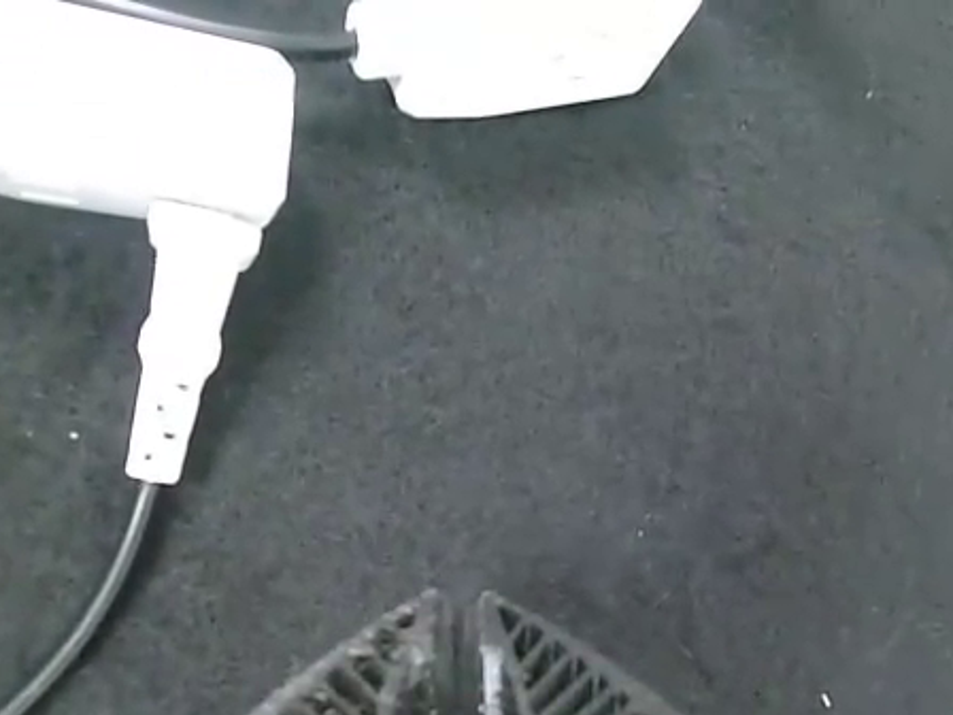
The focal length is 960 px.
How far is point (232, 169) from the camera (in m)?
0.122
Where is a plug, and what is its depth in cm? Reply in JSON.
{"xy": [184, 362], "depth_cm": 13.1}
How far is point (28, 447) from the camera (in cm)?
13.7
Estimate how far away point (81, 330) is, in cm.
14.1
